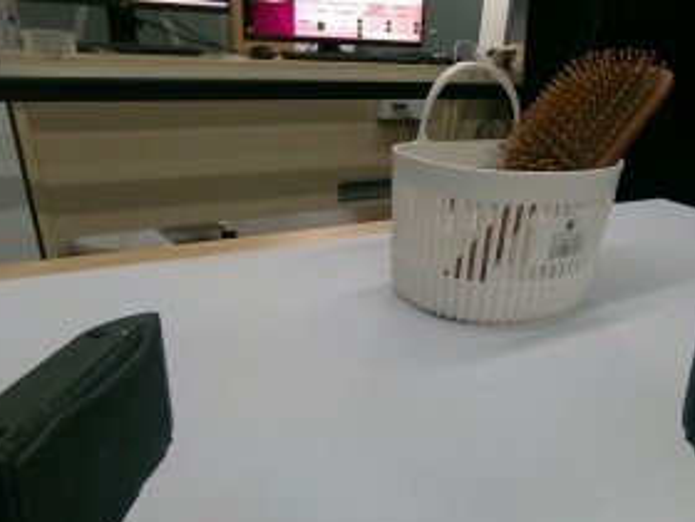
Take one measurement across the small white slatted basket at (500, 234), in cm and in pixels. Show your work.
Physical size ≈ 14.1 cm
Edges: (393, 167), (603, 226)
Size in pixels = √((603 - 393)² + (226 - 167)²) = 218 px
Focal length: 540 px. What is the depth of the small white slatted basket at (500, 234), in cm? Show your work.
Distance from the camera = focal length × physical size / size in pixels = 540 × 14.1 / 218 = 34.9 cm
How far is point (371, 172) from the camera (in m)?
1.665
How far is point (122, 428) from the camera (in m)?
0.075
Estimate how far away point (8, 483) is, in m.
0.055
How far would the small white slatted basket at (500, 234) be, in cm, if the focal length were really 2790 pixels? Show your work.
Distance from the camera = focal length × physical size / size in pixels = 2790 × 14.1 / 218 = 180.5 cm
